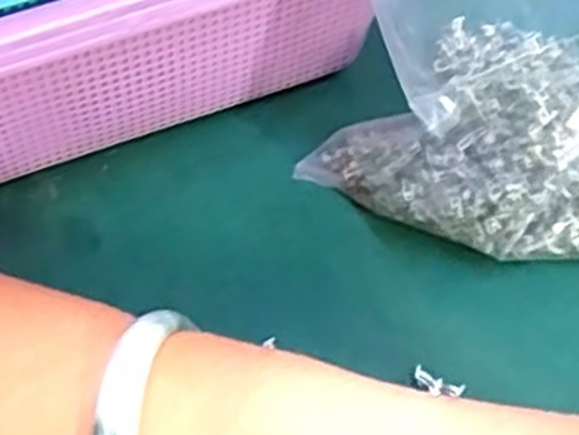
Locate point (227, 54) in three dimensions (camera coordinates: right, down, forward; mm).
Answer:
(-23, -61, 323)

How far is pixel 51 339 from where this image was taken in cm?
20.9

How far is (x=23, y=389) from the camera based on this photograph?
200 mm

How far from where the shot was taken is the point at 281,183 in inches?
13.25

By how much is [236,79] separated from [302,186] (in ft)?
0.165

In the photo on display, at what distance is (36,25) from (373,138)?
132 millimetres

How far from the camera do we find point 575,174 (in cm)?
30.2

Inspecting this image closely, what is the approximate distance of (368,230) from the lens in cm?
31.9

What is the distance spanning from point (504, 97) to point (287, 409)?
155 millimetres

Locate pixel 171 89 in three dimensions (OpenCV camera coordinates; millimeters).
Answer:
(-45, -49, 327)

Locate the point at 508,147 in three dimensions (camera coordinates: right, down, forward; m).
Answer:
(0.072, -0.024, 0.299)

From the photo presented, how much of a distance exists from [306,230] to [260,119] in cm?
6.4

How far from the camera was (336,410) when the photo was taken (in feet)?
0.615

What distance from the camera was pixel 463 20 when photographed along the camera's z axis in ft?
1.044

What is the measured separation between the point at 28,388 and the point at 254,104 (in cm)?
19.0

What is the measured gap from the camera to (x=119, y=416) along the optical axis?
190mm

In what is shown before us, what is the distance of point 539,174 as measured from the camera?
292 millimetres

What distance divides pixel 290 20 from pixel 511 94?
0.273ft
